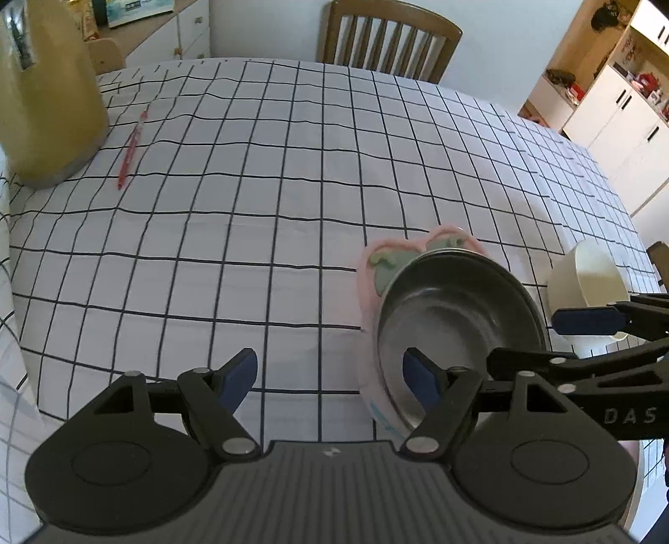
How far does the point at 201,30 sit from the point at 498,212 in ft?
3.180

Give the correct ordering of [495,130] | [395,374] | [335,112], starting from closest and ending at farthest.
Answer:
[395,374]
[335,112]
[495,130]

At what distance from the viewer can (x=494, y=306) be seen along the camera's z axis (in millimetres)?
192

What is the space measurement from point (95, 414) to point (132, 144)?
12.94 inches

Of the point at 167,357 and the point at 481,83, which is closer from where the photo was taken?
the point at 167,357

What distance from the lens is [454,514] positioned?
1.52 inches

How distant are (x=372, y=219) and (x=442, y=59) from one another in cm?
98.7

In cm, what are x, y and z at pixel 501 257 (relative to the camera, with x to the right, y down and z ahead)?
(17.5, -2.3, 28.6)

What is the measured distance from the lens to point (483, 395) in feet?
0.272

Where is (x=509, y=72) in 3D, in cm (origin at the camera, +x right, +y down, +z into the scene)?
(71.3, -83.0, 89.6)

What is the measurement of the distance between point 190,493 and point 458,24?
1.249 m

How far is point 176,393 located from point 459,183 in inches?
13.50

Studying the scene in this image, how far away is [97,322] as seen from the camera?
0.192 m

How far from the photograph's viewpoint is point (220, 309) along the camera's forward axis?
8.54 inches

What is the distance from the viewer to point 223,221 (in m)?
0.250

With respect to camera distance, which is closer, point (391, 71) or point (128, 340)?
point (128, 340)

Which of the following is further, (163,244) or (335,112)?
(335,112)

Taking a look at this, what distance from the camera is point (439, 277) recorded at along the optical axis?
190 mm

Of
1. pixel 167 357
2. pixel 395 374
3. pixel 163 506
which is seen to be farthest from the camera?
pixel 167 357

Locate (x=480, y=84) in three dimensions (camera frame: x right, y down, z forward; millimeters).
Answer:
(602, -783, 974)

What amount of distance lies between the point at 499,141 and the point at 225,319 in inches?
17.68

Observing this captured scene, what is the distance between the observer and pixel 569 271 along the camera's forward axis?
0.235 meters

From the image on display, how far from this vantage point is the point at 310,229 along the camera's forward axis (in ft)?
0.856
